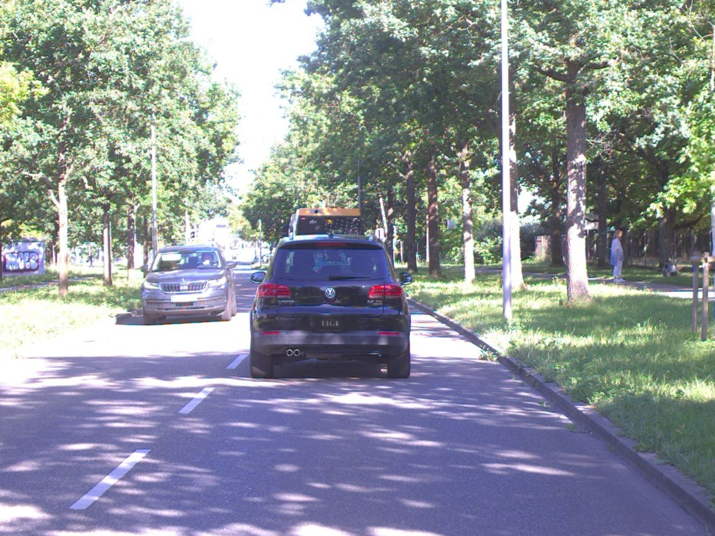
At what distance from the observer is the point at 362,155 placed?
3123 inches

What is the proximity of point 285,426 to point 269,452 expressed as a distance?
1828mm

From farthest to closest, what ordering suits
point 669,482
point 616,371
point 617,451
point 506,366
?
1. point 506,366
2. point 616,371
3. point 617,451
4. point 669,482

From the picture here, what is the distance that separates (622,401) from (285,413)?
121 inches

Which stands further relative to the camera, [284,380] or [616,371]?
[284,380]

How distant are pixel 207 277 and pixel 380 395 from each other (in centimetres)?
2001

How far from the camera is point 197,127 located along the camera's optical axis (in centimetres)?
6425

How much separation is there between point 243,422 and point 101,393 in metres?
4.05

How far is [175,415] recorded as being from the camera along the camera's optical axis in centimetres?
1623

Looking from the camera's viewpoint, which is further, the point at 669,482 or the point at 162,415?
the point at 162,415

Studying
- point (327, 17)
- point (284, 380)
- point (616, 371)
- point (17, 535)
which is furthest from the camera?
point (327, 17)

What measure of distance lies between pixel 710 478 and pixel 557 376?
28.8ft

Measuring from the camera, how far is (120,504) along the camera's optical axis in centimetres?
1076

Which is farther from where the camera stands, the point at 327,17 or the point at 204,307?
the point at 327,17

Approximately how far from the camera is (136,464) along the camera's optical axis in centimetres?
1257

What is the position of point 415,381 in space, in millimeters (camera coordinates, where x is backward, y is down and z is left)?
(-20106, 1259, -648)

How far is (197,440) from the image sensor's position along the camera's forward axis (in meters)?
14.3

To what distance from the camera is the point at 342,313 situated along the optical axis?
63.8 ft

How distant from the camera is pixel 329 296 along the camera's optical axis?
19.5 meters

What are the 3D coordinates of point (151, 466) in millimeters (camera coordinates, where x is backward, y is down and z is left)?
(-12545, 1366, 1430)

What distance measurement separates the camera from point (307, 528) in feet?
32.3

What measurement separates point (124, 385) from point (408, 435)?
619 cm

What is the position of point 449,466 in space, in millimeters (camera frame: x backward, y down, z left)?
(-12656, 1386, -647)
